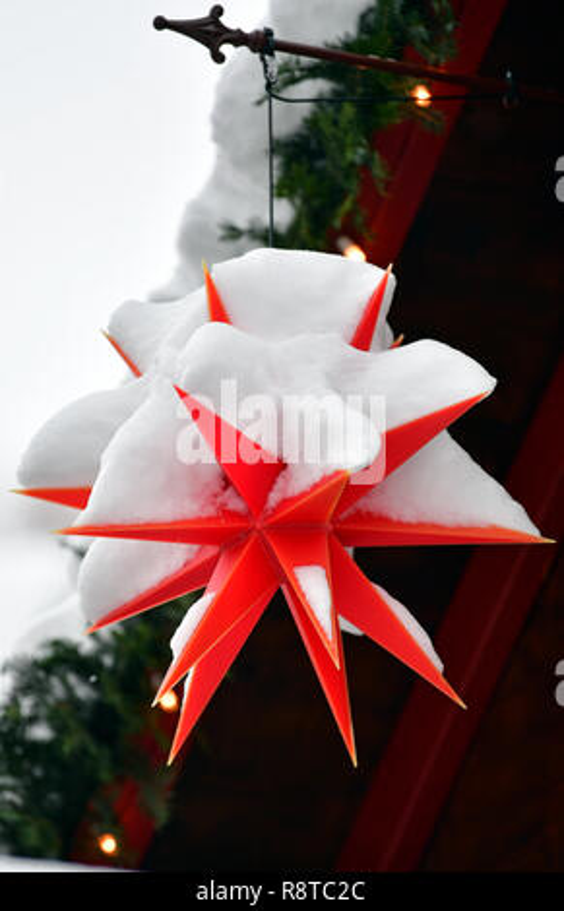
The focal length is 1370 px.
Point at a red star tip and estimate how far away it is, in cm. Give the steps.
Pixel: (371, 314)
Edges: (357, 347), (390, 264)
Apparent size = sqrt((390 - 357)^2 + (347 - 264)^2) = 89 px
Real size: about 10.5 cm
Depth = focal length * real size / apparent size = 1370 * 10.5 / 89 = 161.6 cm
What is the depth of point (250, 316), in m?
1.606
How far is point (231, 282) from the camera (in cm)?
161.1
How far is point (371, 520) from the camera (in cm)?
158.2
